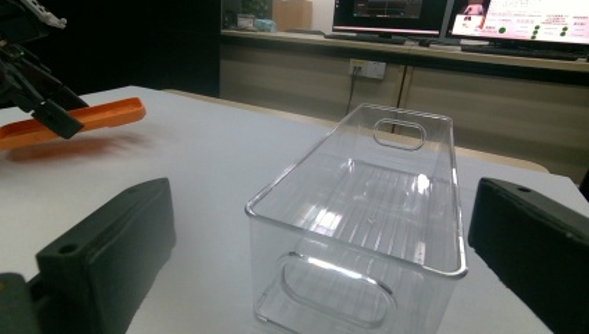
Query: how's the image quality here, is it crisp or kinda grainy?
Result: it's a bit soft and grainy, with some bright glare on the shiny plastic.
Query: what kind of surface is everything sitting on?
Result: a plain, light grey tabletop
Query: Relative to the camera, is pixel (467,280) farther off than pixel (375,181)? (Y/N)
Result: N
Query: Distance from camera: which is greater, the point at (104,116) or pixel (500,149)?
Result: pixel (500,149)
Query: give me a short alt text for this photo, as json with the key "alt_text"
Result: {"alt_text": "a clear plastic bin with handle cutouts between dark gripper fingers on a table, with an orange object off to the left and screens in the background"}
